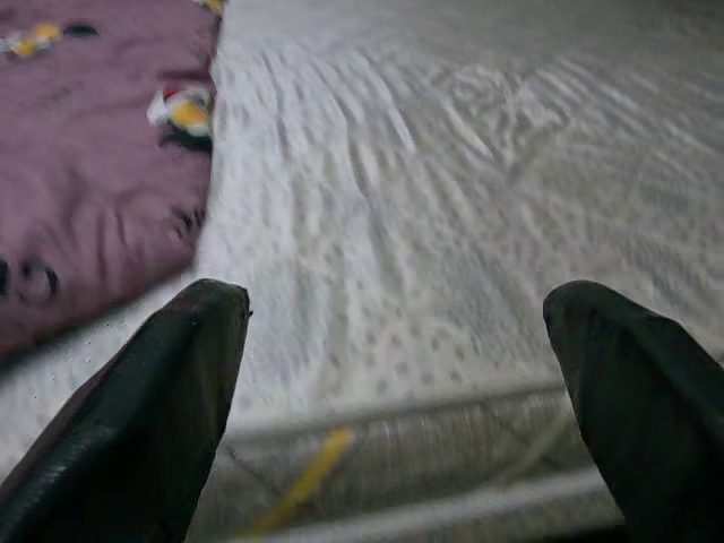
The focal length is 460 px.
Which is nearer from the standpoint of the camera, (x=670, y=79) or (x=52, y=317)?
(x=52, y=317)

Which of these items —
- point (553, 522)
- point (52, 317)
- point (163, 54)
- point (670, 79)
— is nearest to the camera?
point (52, 317)

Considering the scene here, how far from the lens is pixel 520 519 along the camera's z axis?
307 mm

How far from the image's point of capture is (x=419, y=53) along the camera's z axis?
2.377 feet

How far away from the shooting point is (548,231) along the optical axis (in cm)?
39.6

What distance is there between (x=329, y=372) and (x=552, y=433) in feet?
0.460

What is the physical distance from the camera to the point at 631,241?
39.1cm

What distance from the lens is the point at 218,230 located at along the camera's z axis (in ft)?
1.229

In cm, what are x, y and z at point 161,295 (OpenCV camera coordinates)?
(-13.7, 1.9, 31.5)

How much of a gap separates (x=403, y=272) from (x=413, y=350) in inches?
2.86

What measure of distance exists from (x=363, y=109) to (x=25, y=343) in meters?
0.428

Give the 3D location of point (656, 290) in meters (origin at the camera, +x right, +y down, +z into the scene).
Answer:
(0.223, 0.017, 0.348)

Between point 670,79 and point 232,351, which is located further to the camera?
point 670,79

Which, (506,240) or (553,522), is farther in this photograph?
(506,240)

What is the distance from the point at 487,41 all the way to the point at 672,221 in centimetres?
51.9

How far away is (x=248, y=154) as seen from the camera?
46.9cm

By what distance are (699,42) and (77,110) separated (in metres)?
1.034

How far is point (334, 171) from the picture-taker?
0.453 metres

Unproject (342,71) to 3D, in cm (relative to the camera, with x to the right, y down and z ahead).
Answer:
(-2.8, -27.7, 65.2)

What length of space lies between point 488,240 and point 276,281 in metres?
0.177

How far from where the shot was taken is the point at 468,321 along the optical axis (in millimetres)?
316

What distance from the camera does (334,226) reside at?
1.270 ft

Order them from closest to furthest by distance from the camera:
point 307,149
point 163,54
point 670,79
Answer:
point 307,149, point 163,54, point 670,79
